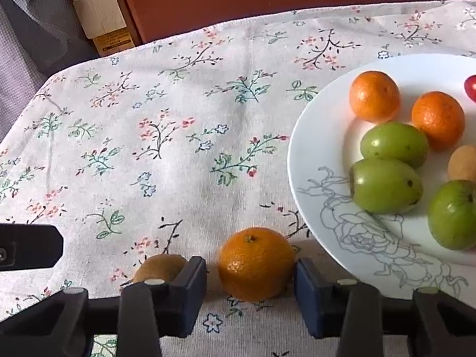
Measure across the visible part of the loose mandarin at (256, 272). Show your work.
Actual size ≈ 3.2 cm
Opposite edges: (256, 227), (256, 301)
Apparent size = 301 - 227 = 74 px
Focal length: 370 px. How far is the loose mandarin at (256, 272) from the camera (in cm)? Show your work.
Depth = focal length · actual size / apparent size = 370 · 3.2 / 74 = 16.0 cm
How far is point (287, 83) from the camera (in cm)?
28.2
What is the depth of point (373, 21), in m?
0.33
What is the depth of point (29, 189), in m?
0.27
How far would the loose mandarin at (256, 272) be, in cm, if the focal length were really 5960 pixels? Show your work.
Depth = focal length · actual size / apparent size = 5960 · 3.2 / 74 = 257.7 cm
